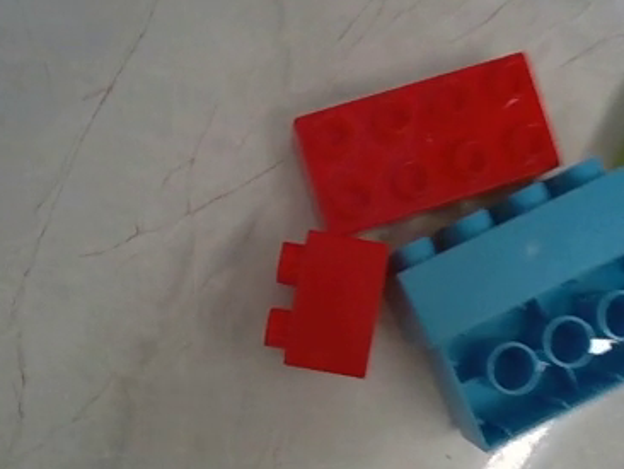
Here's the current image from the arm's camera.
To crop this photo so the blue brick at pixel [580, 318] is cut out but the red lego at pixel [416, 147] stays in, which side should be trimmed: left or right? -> Right.
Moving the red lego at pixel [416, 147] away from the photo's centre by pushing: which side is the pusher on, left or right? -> Left.
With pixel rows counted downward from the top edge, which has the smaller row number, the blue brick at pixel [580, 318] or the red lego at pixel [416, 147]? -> The red lego.
